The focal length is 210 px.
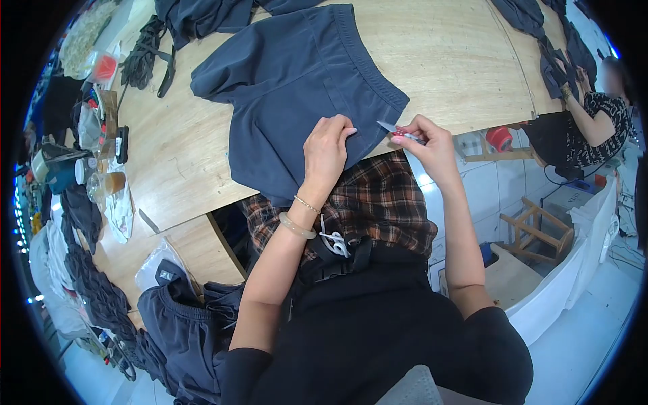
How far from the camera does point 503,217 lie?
1.25 metres

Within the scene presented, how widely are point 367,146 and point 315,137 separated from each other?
0.10 m

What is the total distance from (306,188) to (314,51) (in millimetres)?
259

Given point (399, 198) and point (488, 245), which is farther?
point (488, 245)

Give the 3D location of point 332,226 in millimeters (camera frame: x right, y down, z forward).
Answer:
(-3, 48, 410)

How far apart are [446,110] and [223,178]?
19.18 inches

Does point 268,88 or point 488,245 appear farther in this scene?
point 488,245

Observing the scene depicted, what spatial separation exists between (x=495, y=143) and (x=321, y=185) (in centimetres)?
65.4

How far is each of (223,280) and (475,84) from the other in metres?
0.82

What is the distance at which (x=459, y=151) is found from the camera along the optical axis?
1.13 m

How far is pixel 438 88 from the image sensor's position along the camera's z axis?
0.35 m

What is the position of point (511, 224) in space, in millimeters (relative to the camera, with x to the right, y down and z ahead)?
(1486, 185, 1258)

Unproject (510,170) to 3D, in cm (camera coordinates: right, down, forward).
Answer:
(135.9, -24.3, 115.2)

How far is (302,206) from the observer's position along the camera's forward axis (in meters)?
0.32

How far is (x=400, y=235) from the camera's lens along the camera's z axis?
379 millimetres

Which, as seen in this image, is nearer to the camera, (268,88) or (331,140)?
(331,140)

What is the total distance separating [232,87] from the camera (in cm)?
31.7

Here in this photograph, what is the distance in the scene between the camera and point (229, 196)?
1.288 ft

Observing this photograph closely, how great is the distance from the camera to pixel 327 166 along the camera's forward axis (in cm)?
30.8

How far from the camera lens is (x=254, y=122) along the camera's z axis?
35.2 centimetres

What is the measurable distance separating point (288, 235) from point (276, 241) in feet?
0.07
